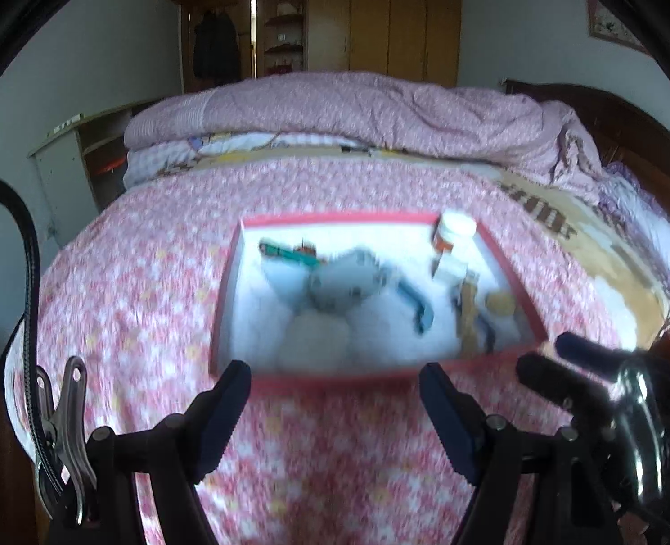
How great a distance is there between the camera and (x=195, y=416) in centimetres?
7.0

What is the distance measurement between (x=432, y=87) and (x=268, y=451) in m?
0.931

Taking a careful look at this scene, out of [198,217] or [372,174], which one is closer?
[198,217]

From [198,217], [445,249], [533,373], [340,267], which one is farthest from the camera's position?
[198,217]

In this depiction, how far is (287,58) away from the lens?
2.280 m

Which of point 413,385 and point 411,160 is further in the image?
point 411,160

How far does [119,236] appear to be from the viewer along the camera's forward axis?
33.1cm

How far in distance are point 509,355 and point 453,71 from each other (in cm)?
326.3

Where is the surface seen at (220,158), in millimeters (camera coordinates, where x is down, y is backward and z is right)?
(-310, -652, -305)

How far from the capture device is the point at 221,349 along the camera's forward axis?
187mm

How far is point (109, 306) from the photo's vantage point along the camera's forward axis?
8.85 inches

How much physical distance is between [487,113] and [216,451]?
890 mm

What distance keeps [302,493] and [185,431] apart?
0.124 m

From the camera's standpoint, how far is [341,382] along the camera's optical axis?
0.574 feet

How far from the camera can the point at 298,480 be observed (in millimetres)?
143

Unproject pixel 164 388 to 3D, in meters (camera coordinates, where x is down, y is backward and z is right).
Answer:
(0.091, -0.177, -0.139)

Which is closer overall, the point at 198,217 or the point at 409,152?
the point at 198,217

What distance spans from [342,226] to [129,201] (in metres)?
0.433

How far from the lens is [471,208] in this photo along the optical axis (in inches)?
17.21

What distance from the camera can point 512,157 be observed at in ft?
2.196

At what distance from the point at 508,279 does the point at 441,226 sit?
9.2 cm

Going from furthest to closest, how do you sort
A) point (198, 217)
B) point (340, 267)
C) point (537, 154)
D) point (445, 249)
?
point (537, 154) → point (198, 217) → point (445, 249) → point (340, 267)

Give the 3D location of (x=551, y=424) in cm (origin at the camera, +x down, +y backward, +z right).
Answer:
(13.3, -16.2, 19.8)
